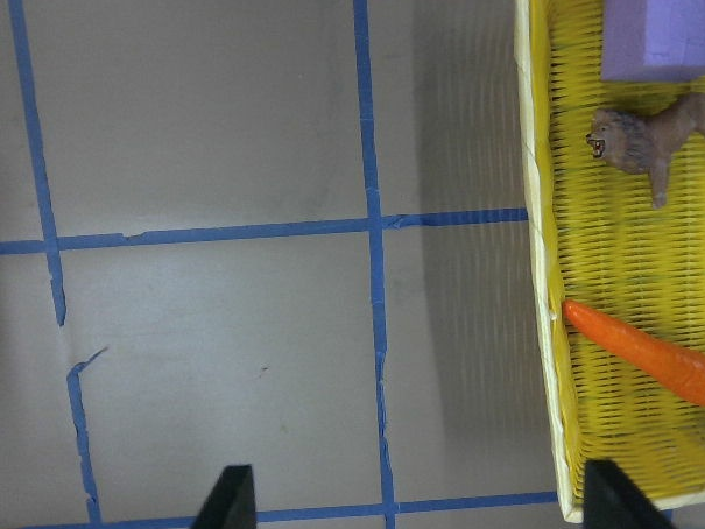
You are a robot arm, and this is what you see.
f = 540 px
Q1. The toy lion @ (635, 143) — how far ahead of the fingertips along the approach axis? A rough figure will do.
A1. 22 centimetres.

Q2. What side-to-side motion aligns the claw with the toy lion @ (635, 143)? A rough figure will do.
A2. Right: 16 centimetres.

